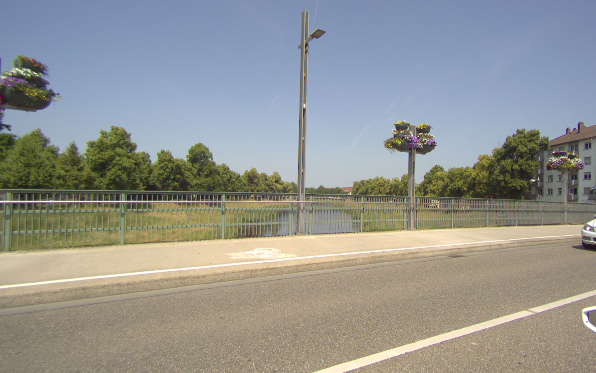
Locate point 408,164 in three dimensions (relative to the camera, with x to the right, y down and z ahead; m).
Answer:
(4.28, -0.90, 12.11)

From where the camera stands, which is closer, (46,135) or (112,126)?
(46,135)

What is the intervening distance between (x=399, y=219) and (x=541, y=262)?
5.20 metres

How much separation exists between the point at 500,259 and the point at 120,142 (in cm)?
7354

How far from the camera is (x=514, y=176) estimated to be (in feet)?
217

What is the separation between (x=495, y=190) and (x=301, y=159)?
7868cm

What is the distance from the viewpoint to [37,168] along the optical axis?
38.3 m

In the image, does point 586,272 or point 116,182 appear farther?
point 116,182

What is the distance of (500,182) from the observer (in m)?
76.3

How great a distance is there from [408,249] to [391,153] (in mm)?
5095

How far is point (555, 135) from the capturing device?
70.4 metres

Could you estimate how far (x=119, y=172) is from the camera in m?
58.4

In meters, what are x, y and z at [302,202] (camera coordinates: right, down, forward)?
(0.06, 0.43, 9.88)

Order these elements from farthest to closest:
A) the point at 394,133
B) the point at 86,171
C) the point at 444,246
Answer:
1. the point at 86,171
2. the point at 394,133
3. the point at 444,246

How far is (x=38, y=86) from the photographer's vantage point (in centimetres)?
665

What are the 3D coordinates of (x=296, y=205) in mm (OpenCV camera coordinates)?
(-133, 509, 9797)

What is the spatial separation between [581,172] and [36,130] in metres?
103

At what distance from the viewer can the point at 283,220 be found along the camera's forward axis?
9.60m

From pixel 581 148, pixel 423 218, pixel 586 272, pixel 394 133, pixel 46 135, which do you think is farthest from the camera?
pixel 581 148

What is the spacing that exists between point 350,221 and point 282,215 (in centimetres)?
275

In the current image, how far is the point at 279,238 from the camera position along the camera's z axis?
345 inches

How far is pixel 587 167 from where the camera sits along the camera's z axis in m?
58.8

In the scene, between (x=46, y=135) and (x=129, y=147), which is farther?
(x=129, y=147)
